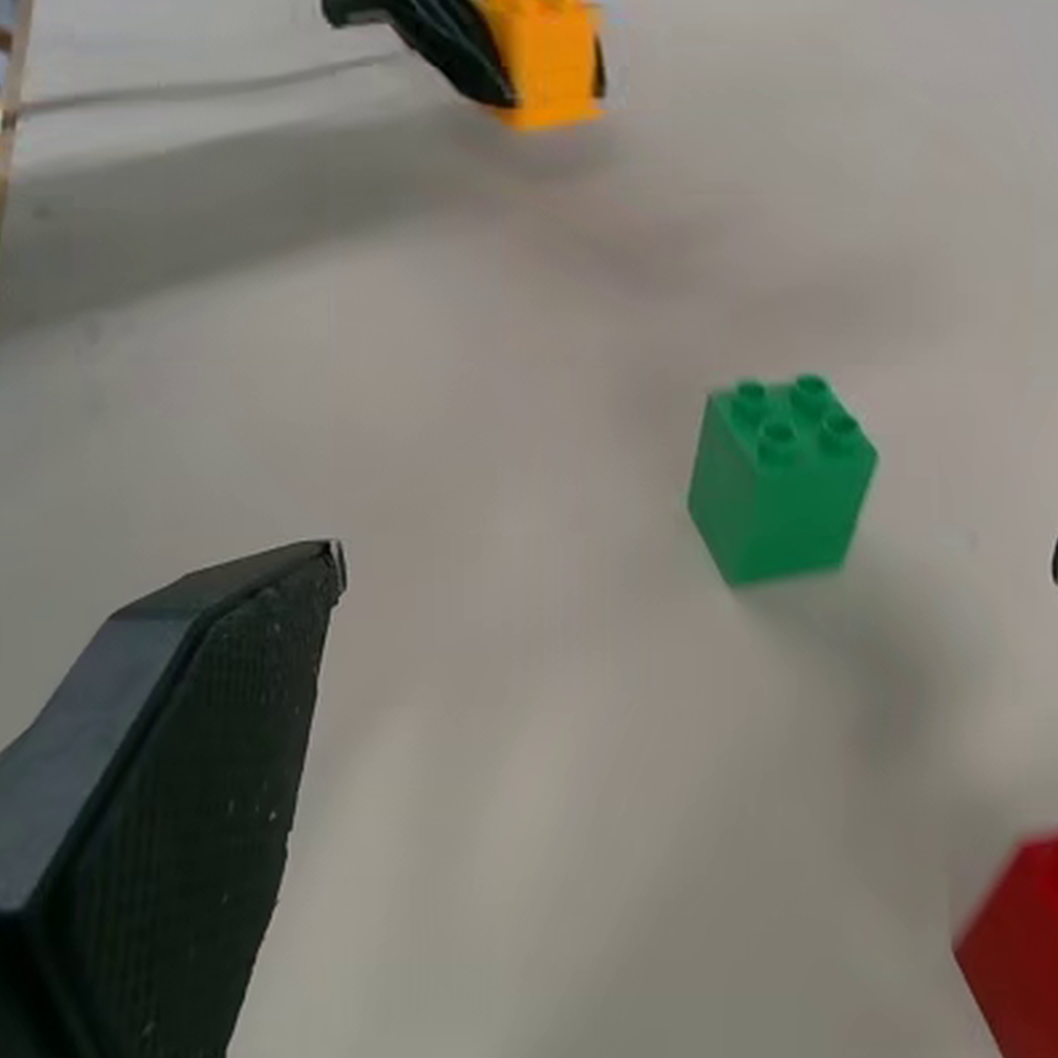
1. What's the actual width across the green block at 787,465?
Roughly 4.6 centimeters.
